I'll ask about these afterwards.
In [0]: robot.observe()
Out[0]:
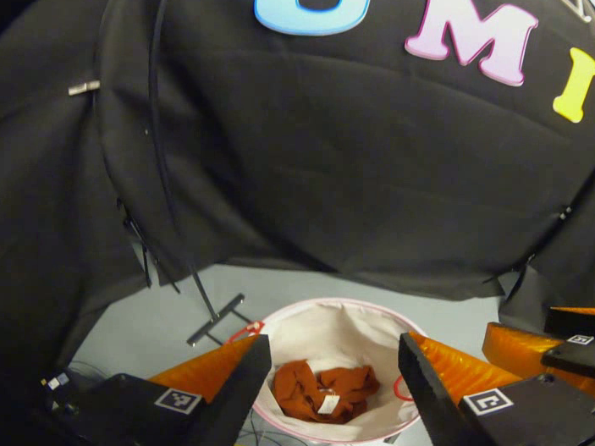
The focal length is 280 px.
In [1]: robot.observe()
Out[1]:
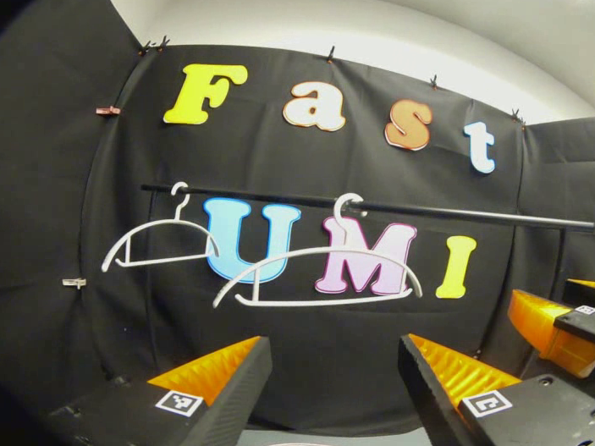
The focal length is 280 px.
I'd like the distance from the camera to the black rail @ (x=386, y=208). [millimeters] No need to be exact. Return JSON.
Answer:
{"result_mm": 388}
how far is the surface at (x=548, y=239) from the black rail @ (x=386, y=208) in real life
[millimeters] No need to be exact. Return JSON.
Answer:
{"result_mm": 969}
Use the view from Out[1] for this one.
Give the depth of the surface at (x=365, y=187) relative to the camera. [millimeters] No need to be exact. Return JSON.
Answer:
{"result_mm": 956}
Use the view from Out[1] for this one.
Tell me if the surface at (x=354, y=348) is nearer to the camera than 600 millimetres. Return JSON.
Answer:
{"result": false}
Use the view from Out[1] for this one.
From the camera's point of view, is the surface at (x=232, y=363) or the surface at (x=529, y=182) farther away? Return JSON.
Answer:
{"result": "surface at (x=529, y=182)"}
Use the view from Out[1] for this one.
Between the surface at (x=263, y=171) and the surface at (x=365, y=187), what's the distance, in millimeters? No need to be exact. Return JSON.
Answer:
{"result_mm": 378}
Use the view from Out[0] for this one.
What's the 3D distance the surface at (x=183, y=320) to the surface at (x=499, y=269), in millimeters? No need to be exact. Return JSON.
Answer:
{"result_mm": 1451}
